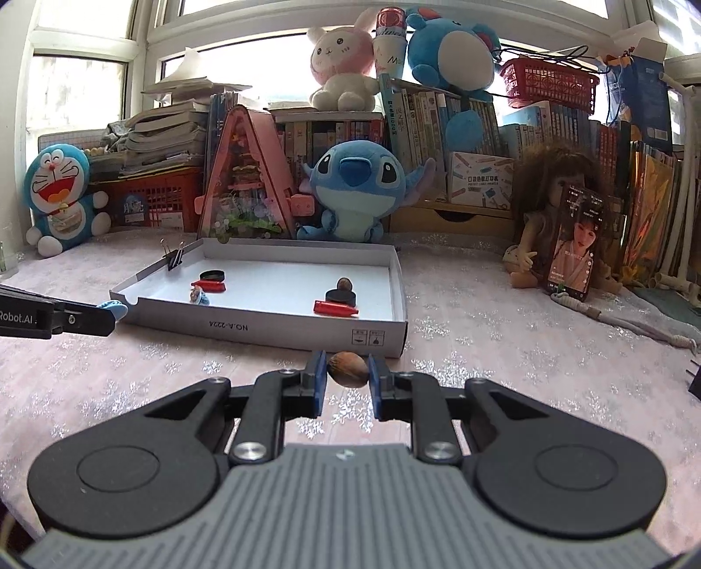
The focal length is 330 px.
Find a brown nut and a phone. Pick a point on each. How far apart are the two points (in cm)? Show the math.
Brown nut: at (348, 369), depth ≈ 12.2 cm
Phone: at (570, 245), depth ≈ 39.6 cm
Gap in the image plane ≈ 33.7 cm
Depth gap = 39.6 − 12.2 = 27.4 cm
Straight-line distance = √(gap in the image plane² + depth gap²) = √(33.7² + 27.4²) = 43.4 cm
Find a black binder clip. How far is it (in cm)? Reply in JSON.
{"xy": [174, 258], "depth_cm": 40.5}
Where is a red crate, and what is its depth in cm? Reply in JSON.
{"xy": [149, 204], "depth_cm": 62.3}
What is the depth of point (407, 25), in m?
0.542
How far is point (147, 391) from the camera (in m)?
0.207
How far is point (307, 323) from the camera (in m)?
0.265
